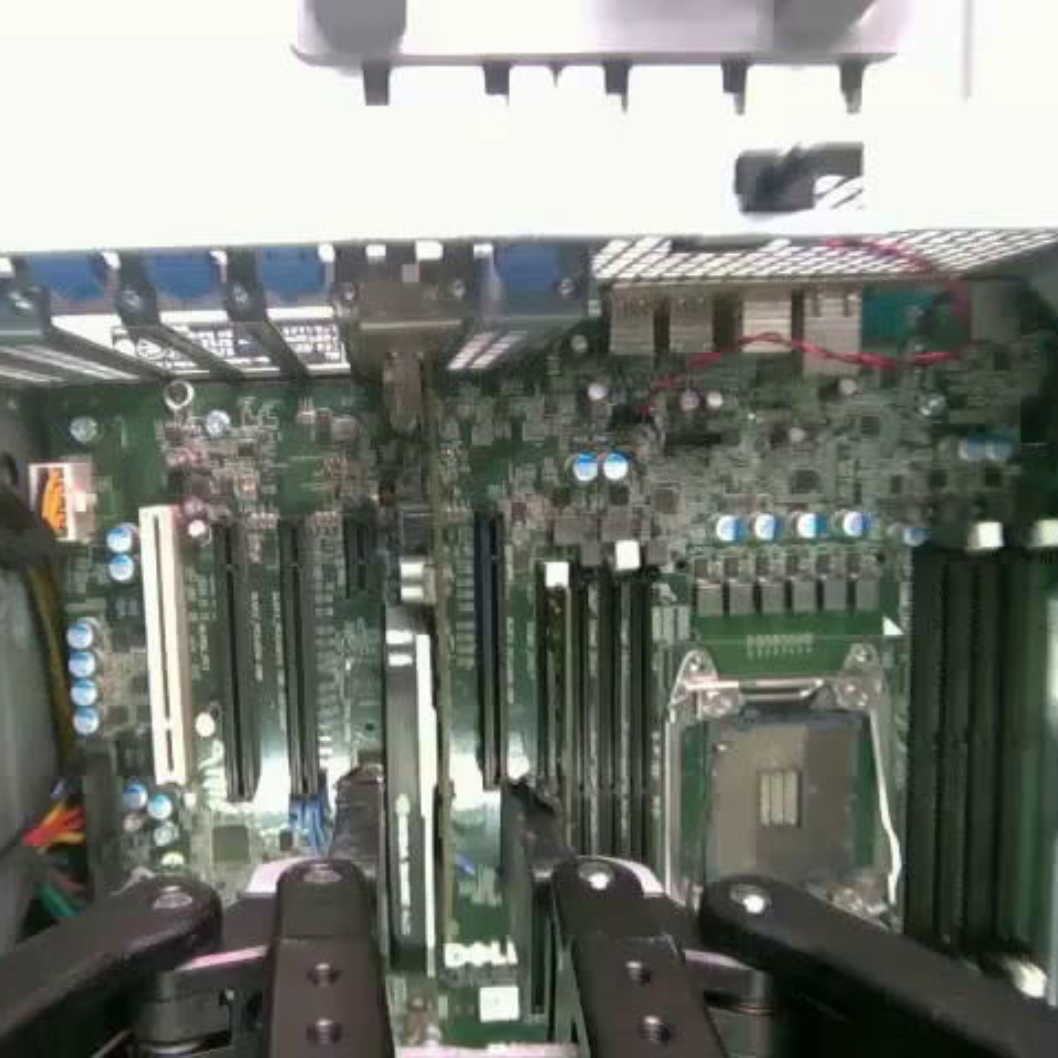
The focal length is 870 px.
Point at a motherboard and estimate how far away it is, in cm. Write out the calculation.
Pixel: (596, 574)
Edges: (79, 739), (912, 613)
Size in pixels = sqrt((912 - 79)^2 + (739 - 613)^2) = 842 px
Real size: about 27.4 cm
Distance = focal length * real size / size in pixels = 870 * 27.4 / 842 = 28.3 cm
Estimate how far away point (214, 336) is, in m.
0.183
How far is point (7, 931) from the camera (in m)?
0.218
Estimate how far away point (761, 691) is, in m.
0.281
